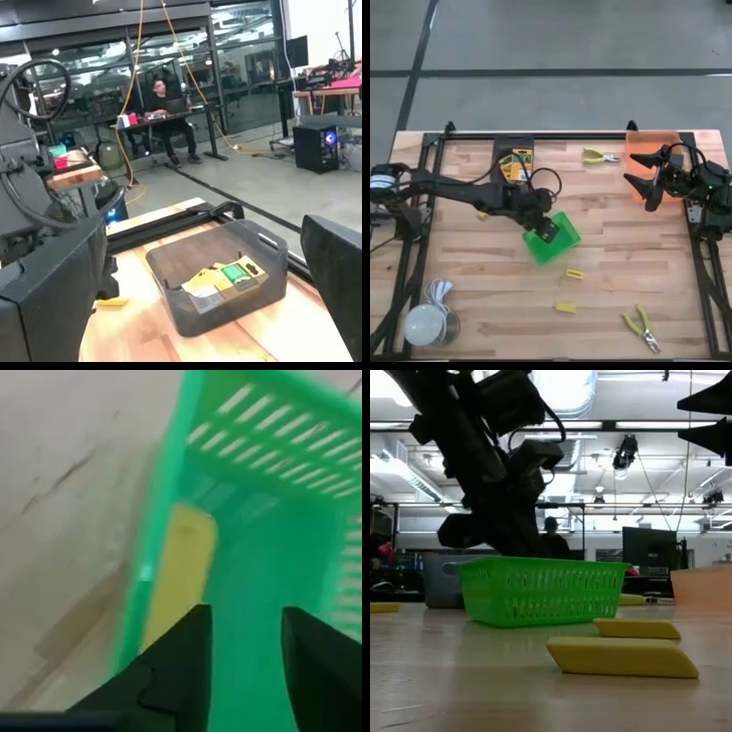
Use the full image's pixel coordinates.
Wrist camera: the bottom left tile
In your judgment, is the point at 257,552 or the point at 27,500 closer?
the point at 27,500

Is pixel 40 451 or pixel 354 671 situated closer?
pixel 354 671

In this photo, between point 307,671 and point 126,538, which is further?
point 126,538

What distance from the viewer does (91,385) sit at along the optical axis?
15.3 cm

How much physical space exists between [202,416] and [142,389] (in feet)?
0.117

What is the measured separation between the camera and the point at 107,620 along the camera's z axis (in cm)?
15.6

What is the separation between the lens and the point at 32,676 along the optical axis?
0.483 feet

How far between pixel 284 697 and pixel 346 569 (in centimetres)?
6.1

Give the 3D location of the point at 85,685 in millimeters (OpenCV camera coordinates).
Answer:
(-33, 47, 153)

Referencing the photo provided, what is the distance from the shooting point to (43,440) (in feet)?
0.484

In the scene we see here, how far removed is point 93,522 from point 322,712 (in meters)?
0.102

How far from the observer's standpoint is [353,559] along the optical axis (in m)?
0.180

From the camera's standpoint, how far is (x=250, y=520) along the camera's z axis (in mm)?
174

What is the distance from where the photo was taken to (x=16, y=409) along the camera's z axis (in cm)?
14.4

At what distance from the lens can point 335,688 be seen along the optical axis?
0.071 meters

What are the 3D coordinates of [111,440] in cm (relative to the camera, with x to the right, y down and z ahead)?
(-2.5, -3.9, 15.5)

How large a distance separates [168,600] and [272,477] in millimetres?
65

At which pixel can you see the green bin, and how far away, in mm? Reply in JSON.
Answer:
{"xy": [313, 532], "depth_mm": 184}
